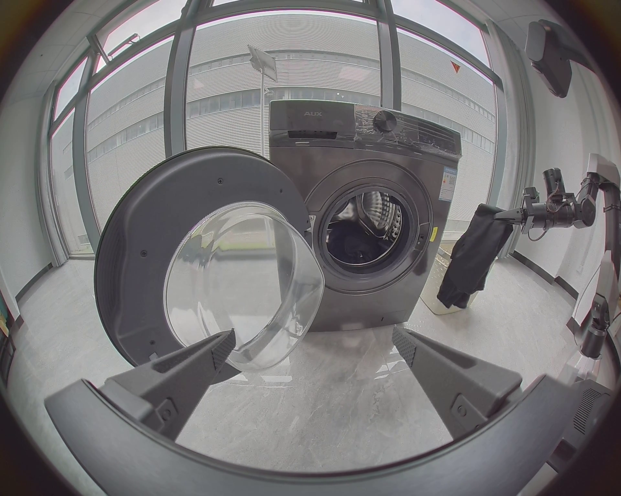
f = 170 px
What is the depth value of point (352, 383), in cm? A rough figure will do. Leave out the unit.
49
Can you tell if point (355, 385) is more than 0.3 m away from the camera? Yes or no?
Yes.
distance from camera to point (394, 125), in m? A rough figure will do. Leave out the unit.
0.34
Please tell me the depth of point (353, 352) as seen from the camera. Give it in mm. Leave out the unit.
608
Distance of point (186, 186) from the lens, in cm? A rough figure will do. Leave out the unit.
16
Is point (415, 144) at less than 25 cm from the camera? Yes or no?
No.
